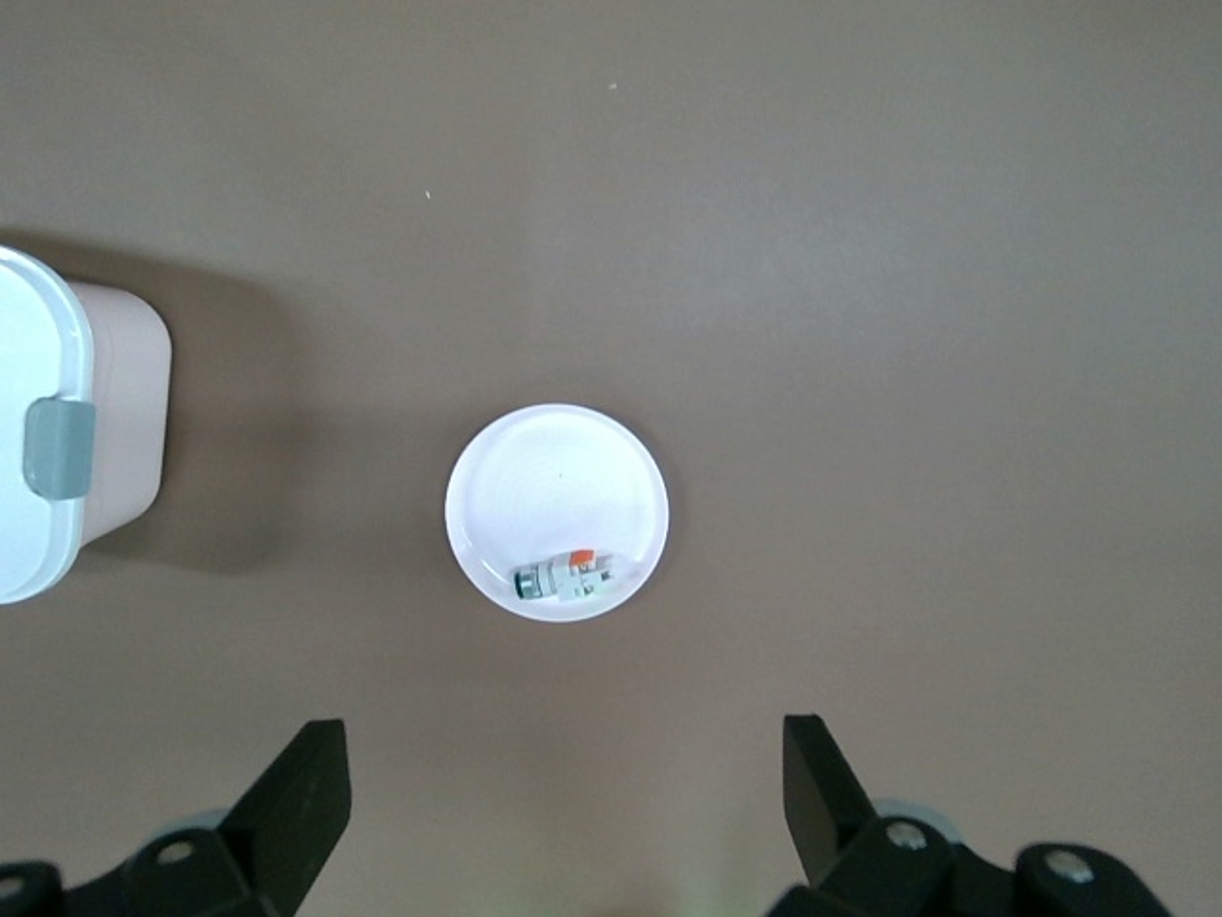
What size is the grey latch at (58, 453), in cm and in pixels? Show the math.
Actual size: about 6.3 cm
Opposite edges: (56, 499), (61, 402)
Size in pixels = sqrt((61 - 56)^2 + (499 - 402)^2) = 97 px
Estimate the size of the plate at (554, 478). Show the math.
Actual size: about 18.5 cm
Opposite edges: (445, 513), (667, 513)
Size in pixels = 667 - 445 = 222 px
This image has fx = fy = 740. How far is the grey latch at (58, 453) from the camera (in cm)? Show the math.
Distance from the camera = focal length * actual size / size in pixels = 740 * 6.3 / 97 = 48.1 cm
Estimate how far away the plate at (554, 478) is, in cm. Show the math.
Distance from the camera = focal length * actual size / size in pixels = 740 * 18.5 / 222 = 61.7 cm
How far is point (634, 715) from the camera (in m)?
0.661
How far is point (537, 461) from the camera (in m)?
0.621
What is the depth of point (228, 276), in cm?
60.7
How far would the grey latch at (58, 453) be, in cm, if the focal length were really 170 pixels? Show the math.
Distance from the camera = focal length * actual size / size in pixels = 170 * 6.3 / 97 = 11.0 cm
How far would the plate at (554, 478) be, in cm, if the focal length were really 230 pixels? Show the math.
Distance from the camera = focal length * actual size / size in pixels = 230 * 18.5 / 222 = 19.2 cm
